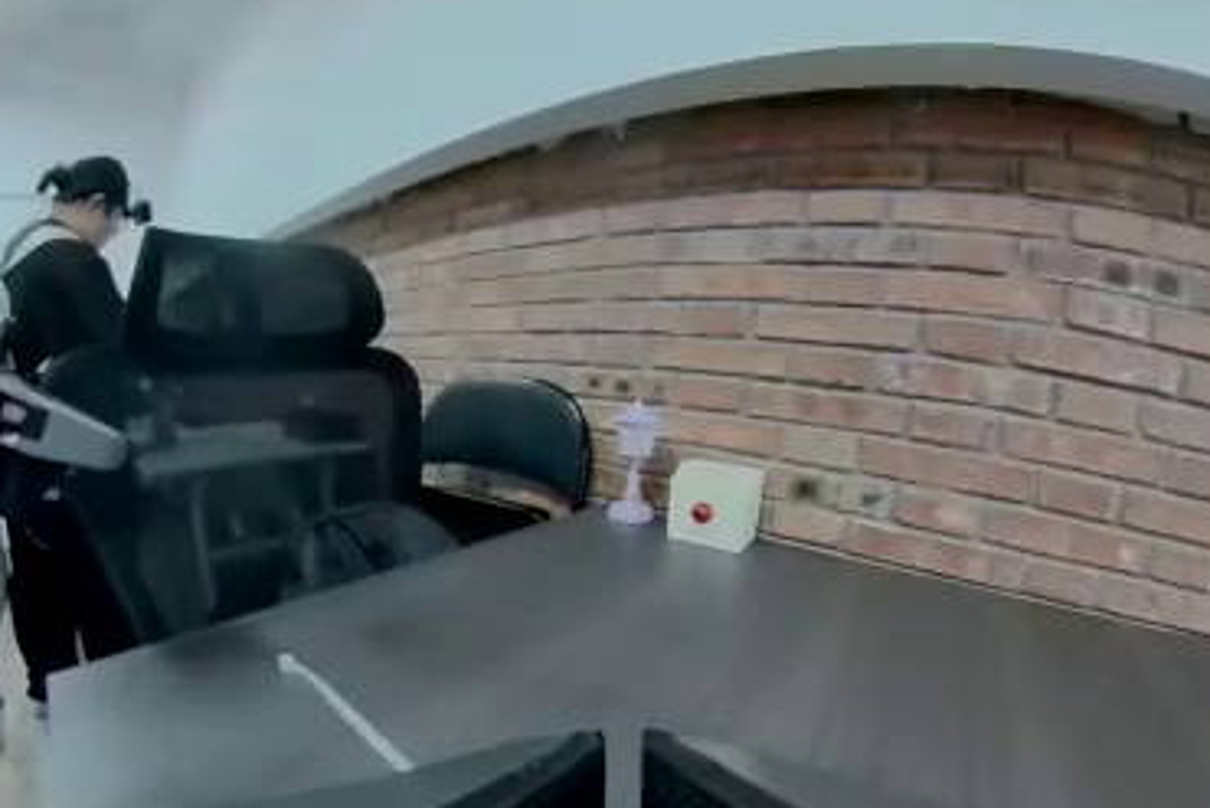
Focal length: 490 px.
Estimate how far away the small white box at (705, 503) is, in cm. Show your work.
Physical size ≈ 12.6 cm
Opposite edges: (672, 497), (758, 513)
Size in pixels = √((758 - 672)² + (513 - 497)²) = 87 px
Distance = focal length × physical size / size in pixels = 490 × 12.6 / 87 = 71.0 cm
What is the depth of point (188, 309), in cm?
44.8
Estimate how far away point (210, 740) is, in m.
0.24
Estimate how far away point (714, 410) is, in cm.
79.1
